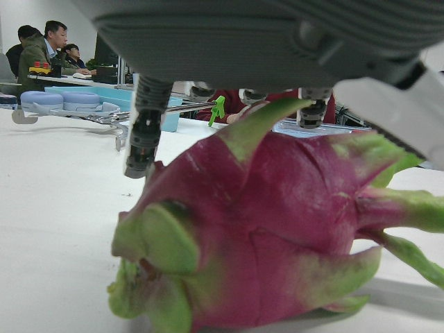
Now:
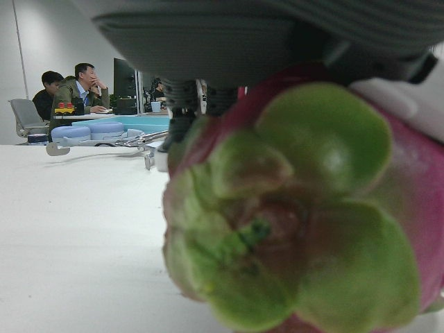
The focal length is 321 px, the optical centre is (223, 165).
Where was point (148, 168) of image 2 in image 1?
[117, 149]
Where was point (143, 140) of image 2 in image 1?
[117, 118]
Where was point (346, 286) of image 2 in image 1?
out of view
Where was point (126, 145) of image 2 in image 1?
[98, 121]
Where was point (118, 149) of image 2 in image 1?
[90, 124]
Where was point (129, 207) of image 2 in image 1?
[92, 191]
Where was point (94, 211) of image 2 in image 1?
[54, 192]
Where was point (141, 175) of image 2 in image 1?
[109, 156]
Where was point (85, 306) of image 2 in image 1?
[30, 297]
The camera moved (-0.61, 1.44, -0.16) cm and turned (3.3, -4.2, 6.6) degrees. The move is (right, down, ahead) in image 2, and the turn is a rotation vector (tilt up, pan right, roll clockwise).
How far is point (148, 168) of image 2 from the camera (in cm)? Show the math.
Same point in image 1: (117, 149)
Lens distortion: small
With the camera's turn undone = (117, 149) rotated by (-3.3, 4.2, -6.6) degrees = (142, 178)
Parallax in y = 178 - 168 = 10 px
Pixels from centre = 178 - 165 = 13 px
Depth = (focal length × move down - pixels from centre × move ahead) / parallax = (321 × 1.44 - 13 × (-0.16)) / 10 = (462.24 - (-2.08)) / 10 = 464.32 / 10 = 46.4 cm
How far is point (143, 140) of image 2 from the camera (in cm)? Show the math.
Same point in image 1: (117, 118)
Lens distortion: small
With the camera's turn undone = (117, 118) rotated by (-3.3, 4.2, -6.6) degrees = (140, 148)
Parallax in y = 148 - 140 = 8 px, too small to triangulate
Estimated depth ≈ 58.6 cm
